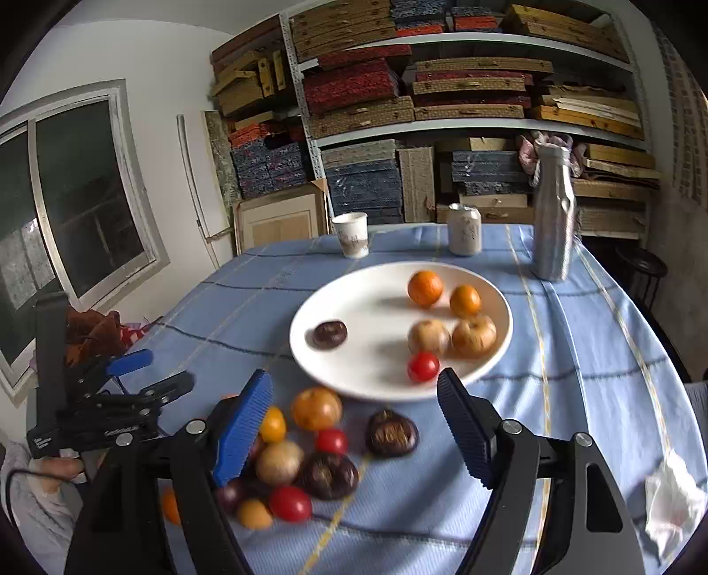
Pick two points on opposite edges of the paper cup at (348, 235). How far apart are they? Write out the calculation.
Real span ≈ 6.1 cm
Endpoints: (337, 236), (367, 235)
Span in pixels = √((367 - 337)² + (236 - 235)²) = 30 px
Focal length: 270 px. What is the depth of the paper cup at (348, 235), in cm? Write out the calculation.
Depth = focal length · real span / span in pixels = 270 · 6.1 / 30 = 54.9 cm
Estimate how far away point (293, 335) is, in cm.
30.8
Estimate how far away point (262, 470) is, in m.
0.172
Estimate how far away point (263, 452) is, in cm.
18.7
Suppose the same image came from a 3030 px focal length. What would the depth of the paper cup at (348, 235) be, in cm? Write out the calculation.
Depth = focal length · real span / span in pixels = 3030 · 6.1 / 30 = 616.1 cm
